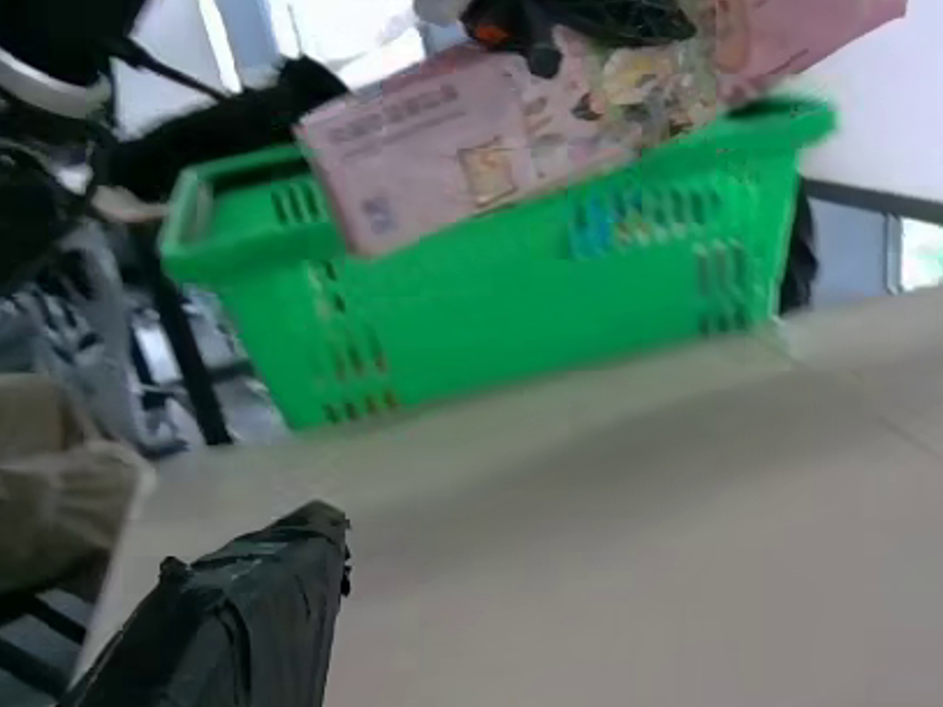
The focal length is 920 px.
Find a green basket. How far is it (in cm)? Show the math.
Pixel: (647, 256)
Opposite edges: (217, 294), (787, 240)
Size in the image = √((787 - 217)² + (294 - 240)²) = 573 px
Actual size ≈ 33.7 cm
Depth = focal length × actual size / size in the image = 920 × 33.7 / 573 = 54.1 cm
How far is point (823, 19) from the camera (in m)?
0.410
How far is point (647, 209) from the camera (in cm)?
53.5
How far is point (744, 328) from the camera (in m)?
0.587
